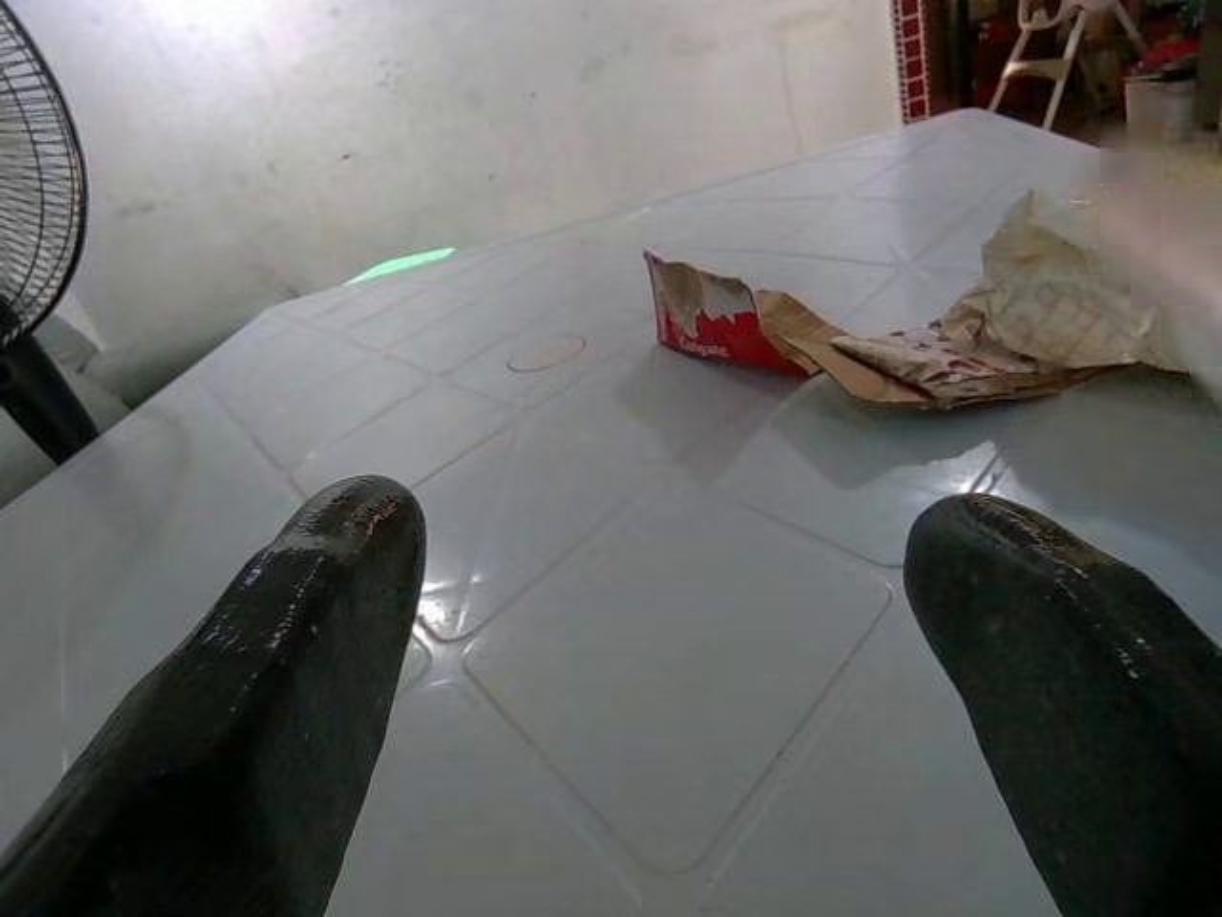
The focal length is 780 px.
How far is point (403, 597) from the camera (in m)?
0.10
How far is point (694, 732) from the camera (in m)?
0.19
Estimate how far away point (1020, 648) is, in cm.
8.1
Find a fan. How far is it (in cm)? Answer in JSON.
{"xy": [41, 151], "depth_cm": 66.8}
